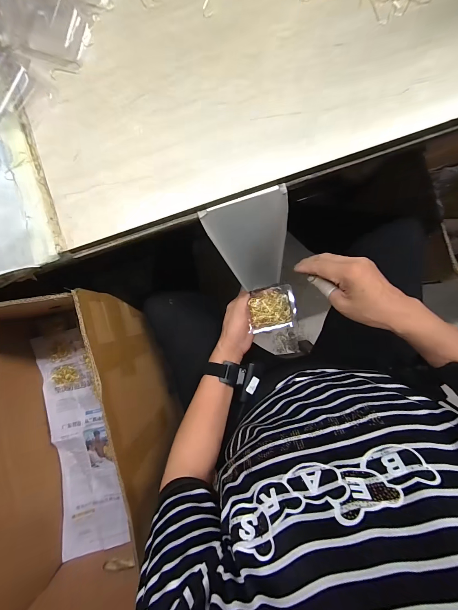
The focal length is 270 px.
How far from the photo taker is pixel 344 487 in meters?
0.22

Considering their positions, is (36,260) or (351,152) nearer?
(351,152)

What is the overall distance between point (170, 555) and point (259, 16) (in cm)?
61.5

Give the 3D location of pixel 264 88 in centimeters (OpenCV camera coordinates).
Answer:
(4.4, -26.8, 32.9)

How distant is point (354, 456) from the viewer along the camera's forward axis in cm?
24.5

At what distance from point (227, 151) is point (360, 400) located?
0.34 metres

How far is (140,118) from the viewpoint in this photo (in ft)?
1.13

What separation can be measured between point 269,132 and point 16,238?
36.2 centimetres

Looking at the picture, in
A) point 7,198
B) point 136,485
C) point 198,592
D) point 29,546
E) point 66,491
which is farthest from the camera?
point 66,491

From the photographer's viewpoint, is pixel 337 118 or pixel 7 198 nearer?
pixel 337 118

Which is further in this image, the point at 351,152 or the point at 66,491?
the point at 66,491

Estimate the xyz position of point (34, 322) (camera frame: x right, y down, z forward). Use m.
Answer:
(-0.492, 0.044, 0.674)

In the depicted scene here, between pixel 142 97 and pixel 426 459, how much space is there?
0.50 m

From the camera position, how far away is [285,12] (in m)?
0.32

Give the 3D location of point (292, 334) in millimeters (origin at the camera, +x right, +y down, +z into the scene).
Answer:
(258, 118, 1077)

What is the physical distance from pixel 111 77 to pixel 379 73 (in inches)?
13.15

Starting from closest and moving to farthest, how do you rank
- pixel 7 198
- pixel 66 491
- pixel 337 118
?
pixel 337 118 → pixel 7 198 → pixel 66 491

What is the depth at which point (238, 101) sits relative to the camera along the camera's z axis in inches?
13.07

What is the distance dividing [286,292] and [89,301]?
32.2cm

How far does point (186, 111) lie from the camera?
339 millimetres

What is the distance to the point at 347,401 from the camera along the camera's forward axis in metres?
0.31

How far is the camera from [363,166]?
723mm

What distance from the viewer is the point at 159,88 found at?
341 mm
